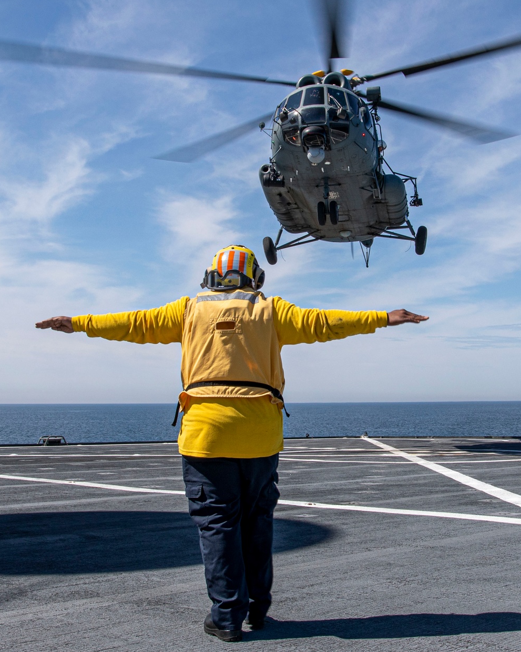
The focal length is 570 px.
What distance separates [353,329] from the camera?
141 inches

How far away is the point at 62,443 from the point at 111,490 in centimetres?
1486

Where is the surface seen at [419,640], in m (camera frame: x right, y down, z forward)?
(0.83, 1.64, 3.00)

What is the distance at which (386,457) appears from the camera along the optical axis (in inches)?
573

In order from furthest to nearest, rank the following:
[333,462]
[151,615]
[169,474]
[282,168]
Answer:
[282,168] → [333,462] → [169,474] → [151,615]

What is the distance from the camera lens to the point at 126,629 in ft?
10.3

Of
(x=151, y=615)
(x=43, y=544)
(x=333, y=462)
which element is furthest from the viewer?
(x=333, y=462)

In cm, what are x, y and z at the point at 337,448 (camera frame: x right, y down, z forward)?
(246, 390, 1824)

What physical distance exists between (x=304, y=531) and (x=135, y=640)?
295 centimetres

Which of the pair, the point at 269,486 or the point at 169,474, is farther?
the point at 169,474

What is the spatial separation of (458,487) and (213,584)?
658 cm

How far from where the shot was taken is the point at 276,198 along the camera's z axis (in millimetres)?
17339

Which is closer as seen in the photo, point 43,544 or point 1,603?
point 1,603

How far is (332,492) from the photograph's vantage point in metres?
8.38

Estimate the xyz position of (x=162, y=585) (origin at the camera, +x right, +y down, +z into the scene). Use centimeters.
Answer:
(-68, 179, 396)

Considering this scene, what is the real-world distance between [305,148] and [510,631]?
1349 centimetres

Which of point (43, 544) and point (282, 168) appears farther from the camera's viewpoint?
point (282, 168)

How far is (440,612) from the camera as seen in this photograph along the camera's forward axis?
3436 millimetres

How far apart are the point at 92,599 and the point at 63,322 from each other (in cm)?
179

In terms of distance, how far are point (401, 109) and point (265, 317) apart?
16222 millimetres

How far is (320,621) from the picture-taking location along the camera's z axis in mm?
3323

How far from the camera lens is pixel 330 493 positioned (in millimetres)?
8278

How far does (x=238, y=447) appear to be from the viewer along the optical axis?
3432 millimetres
